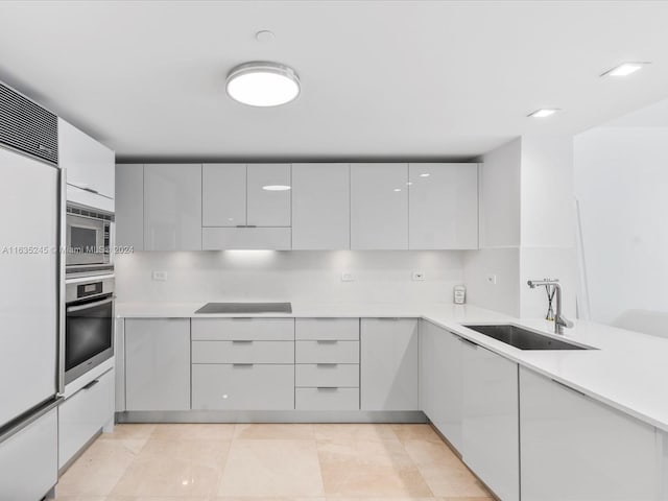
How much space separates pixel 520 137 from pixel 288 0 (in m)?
2.17

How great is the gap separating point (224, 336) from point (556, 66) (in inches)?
108

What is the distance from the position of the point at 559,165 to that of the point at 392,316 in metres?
1.67

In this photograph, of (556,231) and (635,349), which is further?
(556,231)

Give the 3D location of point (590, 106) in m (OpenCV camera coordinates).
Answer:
(1.48, -0.83, 2.25)

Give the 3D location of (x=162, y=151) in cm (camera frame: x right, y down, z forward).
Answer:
(-143, -82, 325)

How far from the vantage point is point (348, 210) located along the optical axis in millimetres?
3404

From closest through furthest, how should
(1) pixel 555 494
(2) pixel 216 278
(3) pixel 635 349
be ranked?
(1) pixel 555 494, (3) pixel 635 349, (2) pixel 216 278

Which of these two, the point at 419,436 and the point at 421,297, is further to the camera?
the point at 421,297

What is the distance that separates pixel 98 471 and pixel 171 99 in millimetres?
2280

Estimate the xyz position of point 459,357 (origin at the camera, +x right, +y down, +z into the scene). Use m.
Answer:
(0.79, 0.67, 2.45)

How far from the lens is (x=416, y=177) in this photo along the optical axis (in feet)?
11.3

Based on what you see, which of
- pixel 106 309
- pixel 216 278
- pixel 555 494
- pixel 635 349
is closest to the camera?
pixel 555 494

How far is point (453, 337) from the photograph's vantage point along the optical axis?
8.34 feet

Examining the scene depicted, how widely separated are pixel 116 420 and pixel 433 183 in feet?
10.7

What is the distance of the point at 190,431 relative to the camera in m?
2.95

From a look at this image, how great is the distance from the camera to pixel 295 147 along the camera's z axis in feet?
10.4

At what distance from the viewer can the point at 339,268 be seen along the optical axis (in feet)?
12.3

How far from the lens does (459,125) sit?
8.65 feet

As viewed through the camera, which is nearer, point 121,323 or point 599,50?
point 599,50

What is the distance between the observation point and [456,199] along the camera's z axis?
3.44 metres

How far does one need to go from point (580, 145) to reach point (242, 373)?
3518 millimetres

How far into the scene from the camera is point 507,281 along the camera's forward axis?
3.01m
